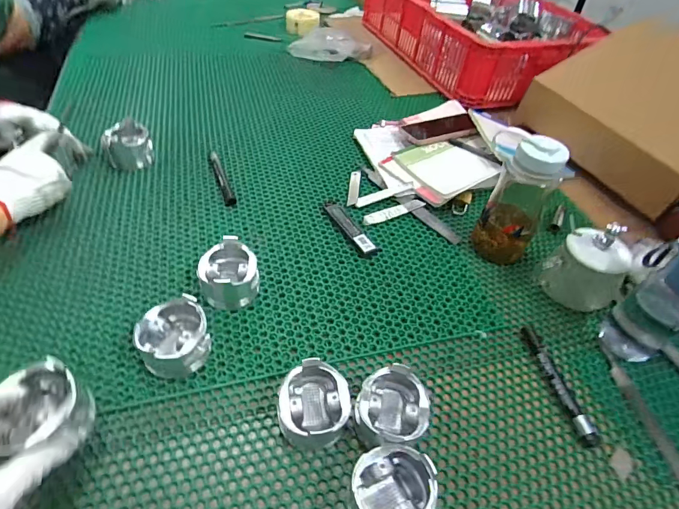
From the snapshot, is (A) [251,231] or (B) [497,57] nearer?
(A) [251,231]

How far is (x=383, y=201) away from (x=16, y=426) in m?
0.526

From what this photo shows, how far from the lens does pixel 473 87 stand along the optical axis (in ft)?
2.865

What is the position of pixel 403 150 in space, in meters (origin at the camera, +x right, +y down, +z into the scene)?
(0.115, -0.187, 0.727)

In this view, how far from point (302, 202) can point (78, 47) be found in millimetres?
772

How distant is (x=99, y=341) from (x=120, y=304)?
0.053 m

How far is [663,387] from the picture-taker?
47.6 centimetres

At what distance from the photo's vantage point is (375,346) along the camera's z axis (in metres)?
0.487

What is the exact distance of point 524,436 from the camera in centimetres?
43.5

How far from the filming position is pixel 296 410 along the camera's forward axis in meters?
0.388

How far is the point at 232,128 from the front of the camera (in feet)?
2.592

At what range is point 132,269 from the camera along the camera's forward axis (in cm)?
52.9

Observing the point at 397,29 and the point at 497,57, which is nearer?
the point at 497,57

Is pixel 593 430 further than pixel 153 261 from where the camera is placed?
No

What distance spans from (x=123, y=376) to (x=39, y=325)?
0.128 m

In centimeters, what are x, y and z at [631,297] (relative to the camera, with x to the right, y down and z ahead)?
(34.9, 5.1, 48.0)

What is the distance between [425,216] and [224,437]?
1.391 feet

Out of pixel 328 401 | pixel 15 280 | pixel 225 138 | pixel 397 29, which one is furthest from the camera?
pixel 397 29

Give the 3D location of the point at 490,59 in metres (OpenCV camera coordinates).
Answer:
(0.303, -0.391, 0.805)

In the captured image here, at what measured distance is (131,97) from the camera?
860 millimetres

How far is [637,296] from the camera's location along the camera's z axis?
471 millimetres

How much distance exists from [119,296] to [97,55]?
76.1 cm

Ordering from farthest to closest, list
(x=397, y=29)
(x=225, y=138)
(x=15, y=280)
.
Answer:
1. (x=397, y=29)
2. (x=225, y=138)
3. (x=15, y=280)
